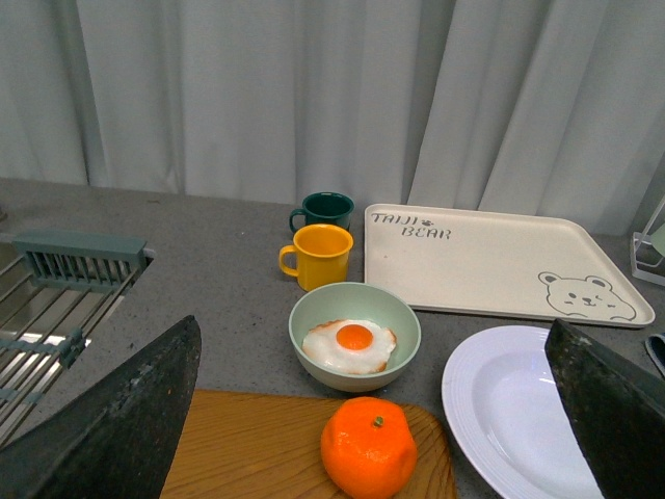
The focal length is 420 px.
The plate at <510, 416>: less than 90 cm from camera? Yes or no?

Yes.

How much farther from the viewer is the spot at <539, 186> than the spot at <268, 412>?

31.2 cm.

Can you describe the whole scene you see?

You are looking at a dark grey table with a pale grey curtain behind it. A green mug and a yellow mug stand near a light green bowl with a fried egg in it, while an orange fruit sits on a brown wooden board in front. A slatted rack is on the left, a white round plate and a cream bear tray are on the right, and dark gripper fingers show at both sides.

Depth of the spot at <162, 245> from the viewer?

63.3 cm.

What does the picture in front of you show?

It shows a grey tabletop with two mugs, a bowl holding a fried egg, an orange fruit on a wooden board, a white plate and a cream tray with a bear design, all in front of a grey curtain.

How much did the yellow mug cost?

I can't tell from the photo.

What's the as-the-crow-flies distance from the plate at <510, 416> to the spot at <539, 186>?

43.4 cm.

